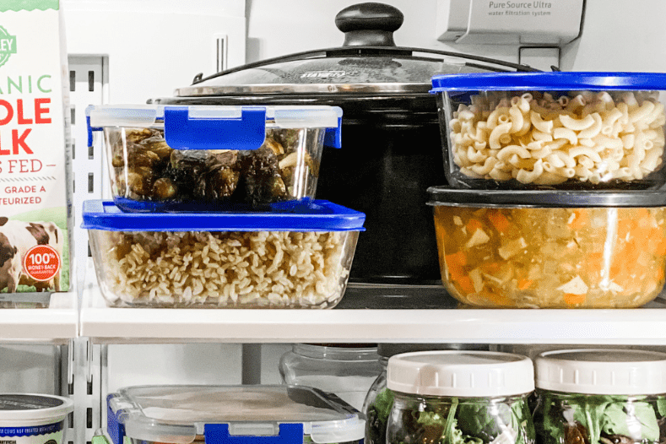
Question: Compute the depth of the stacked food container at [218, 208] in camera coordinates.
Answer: It's about 1.029 metres away.

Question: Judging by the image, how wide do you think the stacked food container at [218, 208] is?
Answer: Maybe 0.177 metres.

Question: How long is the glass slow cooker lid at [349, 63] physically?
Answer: Looks like 0.255 metres.

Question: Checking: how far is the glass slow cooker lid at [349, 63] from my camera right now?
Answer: 1.137 metres, roughly.

